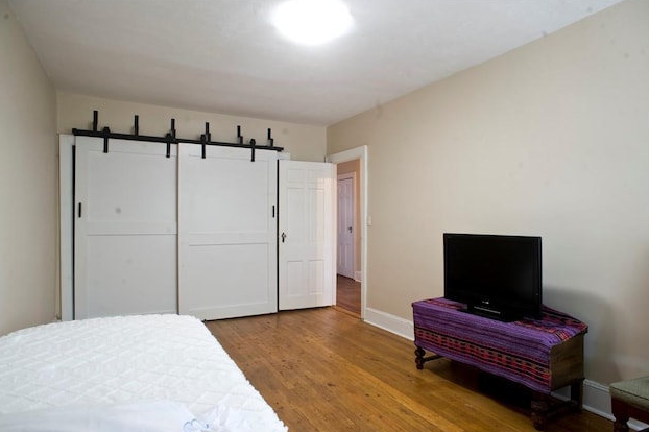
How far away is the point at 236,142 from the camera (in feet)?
15.7

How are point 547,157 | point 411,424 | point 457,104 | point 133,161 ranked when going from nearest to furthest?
point 411,424 < point 547,157 < point 457,104 < point 133,161

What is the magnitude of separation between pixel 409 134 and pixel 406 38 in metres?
1.32

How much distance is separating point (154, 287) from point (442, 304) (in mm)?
3129

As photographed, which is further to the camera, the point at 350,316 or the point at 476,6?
the point at 350,316

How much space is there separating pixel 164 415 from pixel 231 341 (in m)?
2.78

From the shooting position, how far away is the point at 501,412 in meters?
2.34

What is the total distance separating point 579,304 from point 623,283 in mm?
296

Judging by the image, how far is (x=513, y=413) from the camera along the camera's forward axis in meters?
2.33

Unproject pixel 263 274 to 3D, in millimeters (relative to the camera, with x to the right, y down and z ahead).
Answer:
(-780, 752, 4771)

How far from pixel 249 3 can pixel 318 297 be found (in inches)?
148

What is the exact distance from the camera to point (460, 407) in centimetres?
241

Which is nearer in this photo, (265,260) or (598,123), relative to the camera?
(598,123)

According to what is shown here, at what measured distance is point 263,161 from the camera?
15.6 ft

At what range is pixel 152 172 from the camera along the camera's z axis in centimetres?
423

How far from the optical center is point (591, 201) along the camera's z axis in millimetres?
2379

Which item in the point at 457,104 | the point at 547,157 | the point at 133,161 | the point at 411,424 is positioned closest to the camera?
the point at 411,424

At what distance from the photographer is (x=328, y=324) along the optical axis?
435 cm

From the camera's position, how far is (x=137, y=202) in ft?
13.6

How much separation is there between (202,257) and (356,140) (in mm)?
2361

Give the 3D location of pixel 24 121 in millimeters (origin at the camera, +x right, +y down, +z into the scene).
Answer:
(-2088, -657, 2595)

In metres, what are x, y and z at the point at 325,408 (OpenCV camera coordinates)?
(0.00, 1.23, 2.38)

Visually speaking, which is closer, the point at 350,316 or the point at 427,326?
the point at 427,326
